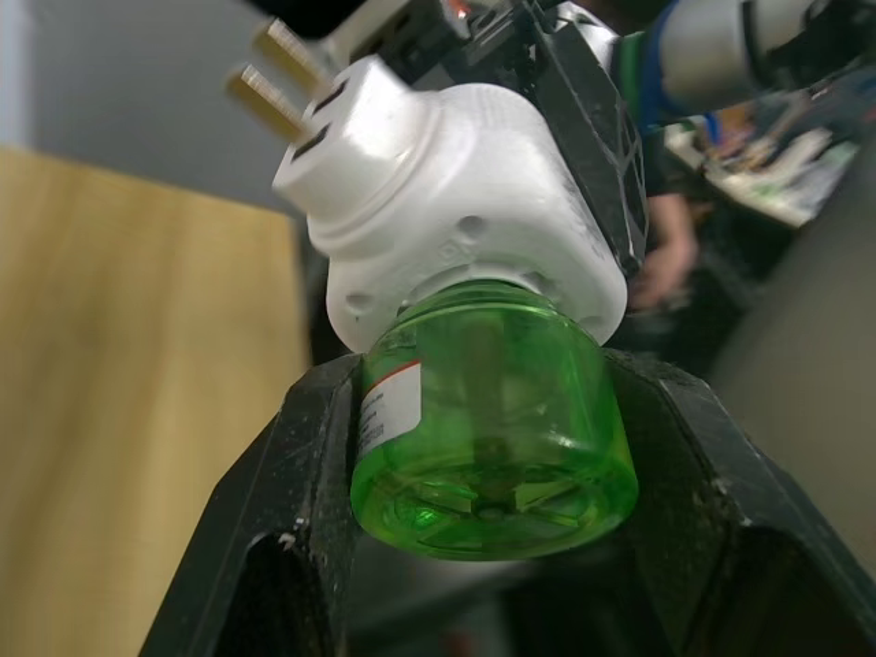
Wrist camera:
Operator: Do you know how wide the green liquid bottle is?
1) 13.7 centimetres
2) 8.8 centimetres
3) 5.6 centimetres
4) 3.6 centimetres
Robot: 4) 3.6 centimetres
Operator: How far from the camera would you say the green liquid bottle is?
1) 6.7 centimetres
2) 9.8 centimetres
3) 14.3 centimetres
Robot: 1) 6.7 centimetres
